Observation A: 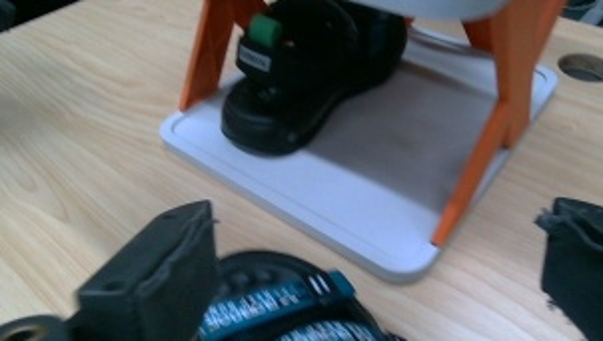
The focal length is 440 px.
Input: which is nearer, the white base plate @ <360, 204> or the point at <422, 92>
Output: the white base plate @ <360, 204>
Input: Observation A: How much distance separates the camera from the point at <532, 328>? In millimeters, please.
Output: 222 mm
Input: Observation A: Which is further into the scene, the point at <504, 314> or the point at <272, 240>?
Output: the point at <272, 240>
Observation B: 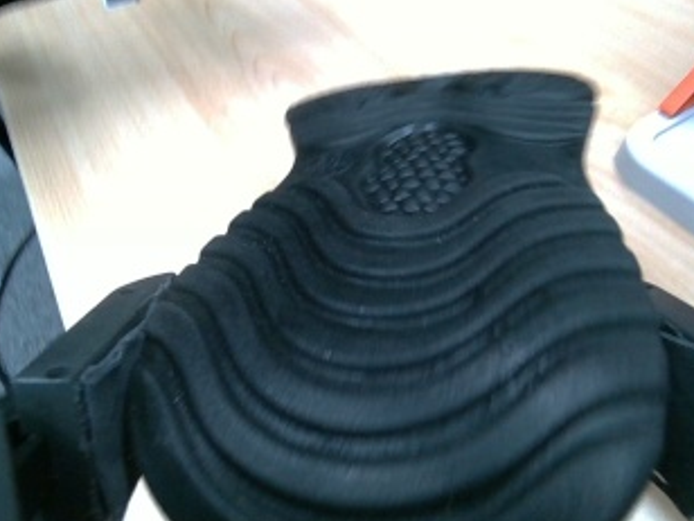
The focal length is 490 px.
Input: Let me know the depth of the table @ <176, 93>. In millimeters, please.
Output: 246 mm
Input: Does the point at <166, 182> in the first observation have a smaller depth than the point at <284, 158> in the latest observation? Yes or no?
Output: no
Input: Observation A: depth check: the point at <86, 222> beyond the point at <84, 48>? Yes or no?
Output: no
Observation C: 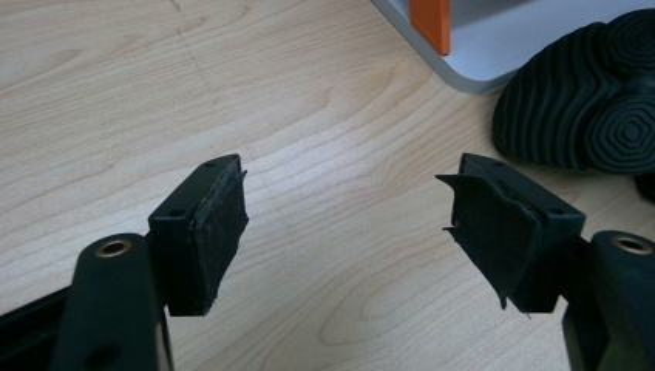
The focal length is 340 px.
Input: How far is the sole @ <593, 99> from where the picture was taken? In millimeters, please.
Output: 165 mm
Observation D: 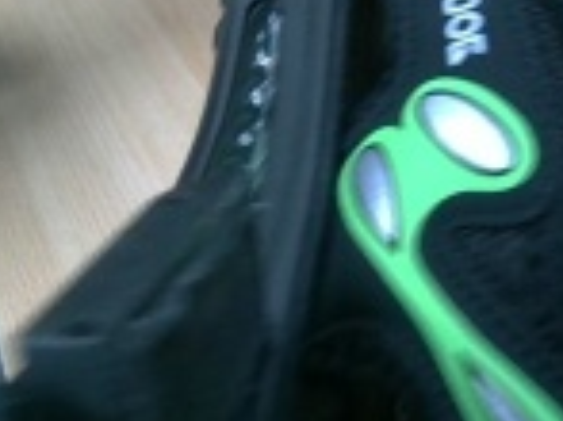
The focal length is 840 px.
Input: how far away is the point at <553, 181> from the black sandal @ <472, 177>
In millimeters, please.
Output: 9 mm
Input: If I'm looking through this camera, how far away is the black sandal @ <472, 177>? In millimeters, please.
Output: 87 mm
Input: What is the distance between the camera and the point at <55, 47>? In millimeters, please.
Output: 326 mm
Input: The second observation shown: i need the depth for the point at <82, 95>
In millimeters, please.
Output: 247 mm
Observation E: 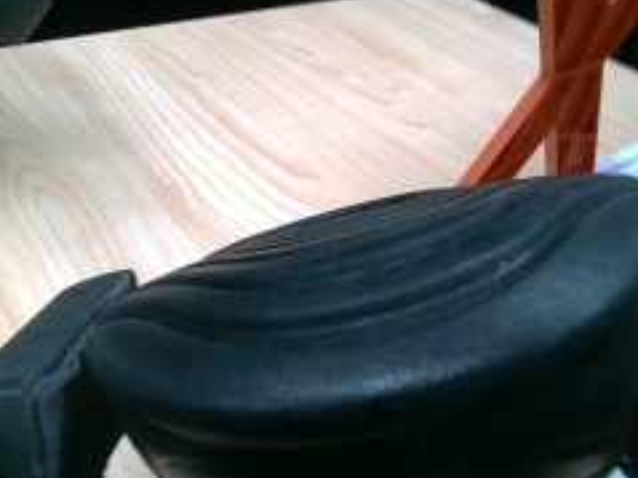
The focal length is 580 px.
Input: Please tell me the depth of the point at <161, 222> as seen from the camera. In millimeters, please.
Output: 268 mm
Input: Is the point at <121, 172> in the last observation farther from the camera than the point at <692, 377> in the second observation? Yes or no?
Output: yes
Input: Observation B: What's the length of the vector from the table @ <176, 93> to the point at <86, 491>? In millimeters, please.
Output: 222 mm
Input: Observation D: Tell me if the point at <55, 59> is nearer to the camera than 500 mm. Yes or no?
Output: yes
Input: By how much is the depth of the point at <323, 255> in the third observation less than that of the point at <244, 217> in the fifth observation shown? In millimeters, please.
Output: 111 mm
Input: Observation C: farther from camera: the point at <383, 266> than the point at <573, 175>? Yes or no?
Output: no
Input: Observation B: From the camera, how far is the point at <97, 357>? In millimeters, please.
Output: 66 mm
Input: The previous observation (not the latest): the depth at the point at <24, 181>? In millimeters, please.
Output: 283 mm
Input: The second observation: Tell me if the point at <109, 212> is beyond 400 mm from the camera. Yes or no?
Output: no
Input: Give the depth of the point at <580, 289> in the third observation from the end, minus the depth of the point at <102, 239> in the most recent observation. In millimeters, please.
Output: -183 mm
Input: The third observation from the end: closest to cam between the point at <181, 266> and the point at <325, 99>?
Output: the point at <181, 266>
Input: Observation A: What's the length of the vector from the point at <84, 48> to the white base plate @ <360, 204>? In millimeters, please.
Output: 370 mm
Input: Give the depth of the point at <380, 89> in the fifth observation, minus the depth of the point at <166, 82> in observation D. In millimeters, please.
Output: 127 mm
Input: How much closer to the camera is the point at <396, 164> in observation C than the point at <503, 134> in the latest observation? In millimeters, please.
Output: 41 mm
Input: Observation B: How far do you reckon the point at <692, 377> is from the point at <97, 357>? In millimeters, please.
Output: 83 mm
